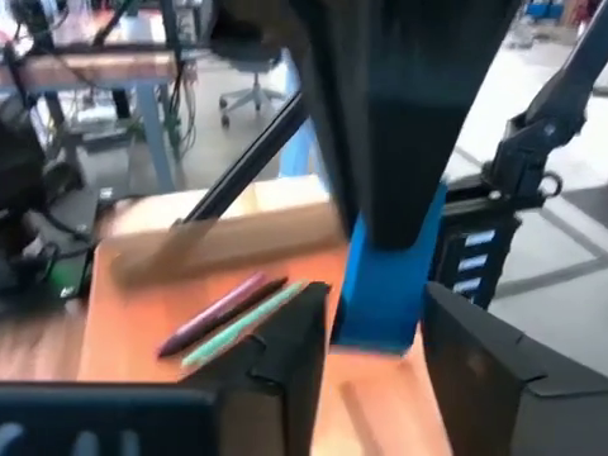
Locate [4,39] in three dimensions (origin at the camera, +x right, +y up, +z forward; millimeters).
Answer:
(-936, 591, 1377)

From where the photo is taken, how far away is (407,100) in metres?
0.073

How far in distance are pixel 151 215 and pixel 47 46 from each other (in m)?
1.117

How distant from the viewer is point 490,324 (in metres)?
0.077

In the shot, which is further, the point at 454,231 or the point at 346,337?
the point at 454,231

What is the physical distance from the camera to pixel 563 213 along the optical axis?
6.895 feet

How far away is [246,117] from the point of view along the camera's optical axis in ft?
10.133

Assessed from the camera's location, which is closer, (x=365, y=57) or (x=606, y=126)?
(x=365, y=57)

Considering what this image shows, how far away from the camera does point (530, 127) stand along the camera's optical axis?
49.4 centimetres

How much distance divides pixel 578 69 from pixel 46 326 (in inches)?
24.19

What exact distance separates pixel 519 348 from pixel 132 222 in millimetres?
538

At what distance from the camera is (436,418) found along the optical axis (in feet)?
1.008

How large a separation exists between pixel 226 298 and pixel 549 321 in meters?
1.504

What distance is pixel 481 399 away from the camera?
0.228 ft

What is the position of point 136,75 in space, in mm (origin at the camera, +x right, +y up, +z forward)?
(-530, 485, 1357)

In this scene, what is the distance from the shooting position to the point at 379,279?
0.096m

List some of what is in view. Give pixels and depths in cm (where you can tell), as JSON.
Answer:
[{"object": "purple stick", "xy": [215, 310], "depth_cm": 40.2}, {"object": "green stick", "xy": [245, 326]}, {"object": "blue eraser", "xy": [376, 285], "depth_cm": 9.6}]

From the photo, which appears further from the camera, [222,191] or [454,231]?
[454,231]
